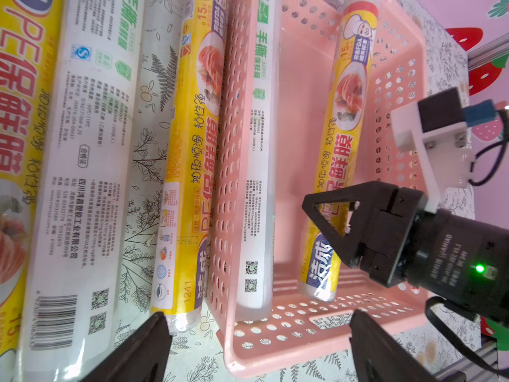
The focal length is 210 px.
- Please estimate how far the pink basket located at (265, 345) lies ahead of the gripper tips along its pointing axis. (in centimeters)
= 3
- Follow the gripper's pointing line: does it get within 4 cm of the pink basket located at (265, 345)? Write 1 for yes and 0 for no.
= 0
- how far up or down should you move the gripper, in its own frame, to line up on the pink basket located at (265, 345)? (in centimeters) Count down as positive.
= 7
